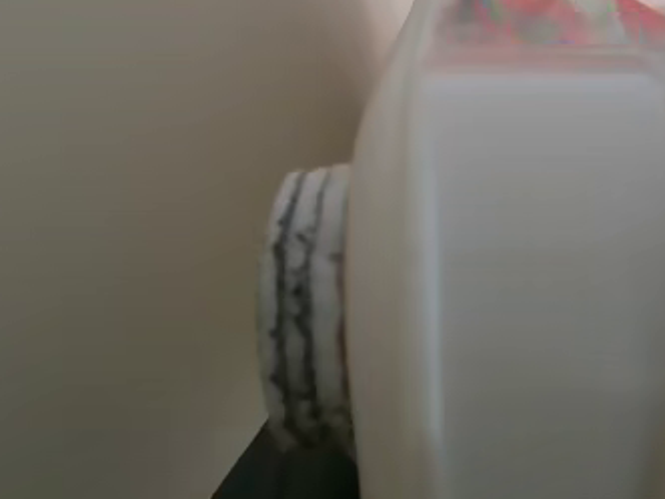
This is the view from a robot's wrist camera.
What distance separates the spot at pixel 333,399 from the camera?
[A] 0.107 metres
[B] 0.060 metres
B
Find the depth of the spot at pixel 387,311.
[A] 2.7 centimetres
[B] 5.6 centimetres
B
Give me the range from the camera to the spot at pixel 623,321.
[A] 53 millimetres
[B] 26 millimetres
A
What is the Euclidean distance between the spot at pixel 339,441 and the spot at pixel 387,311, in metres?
0.013 metres.
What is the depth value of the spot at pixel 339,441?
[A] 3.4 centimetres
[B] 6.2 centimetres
B
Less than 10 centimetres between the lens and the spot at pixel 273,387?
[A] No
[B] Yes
B
